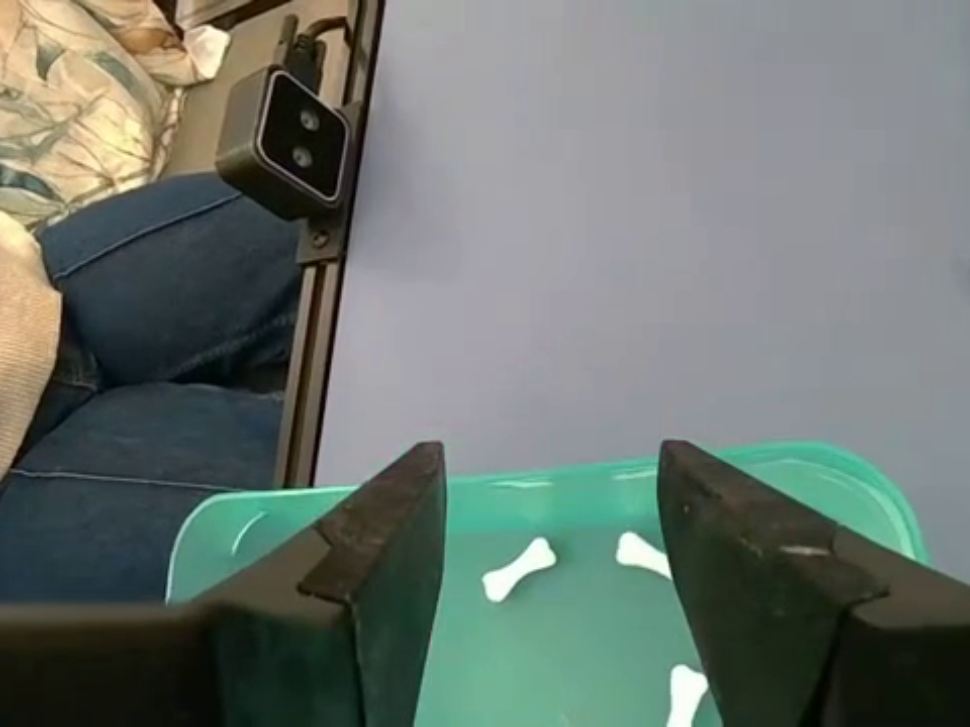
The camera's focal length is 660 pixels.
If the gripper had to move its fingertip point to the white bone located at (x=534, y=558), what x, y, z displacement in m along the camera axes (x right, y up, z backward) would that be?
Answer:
0.002, -0.044, -0.100
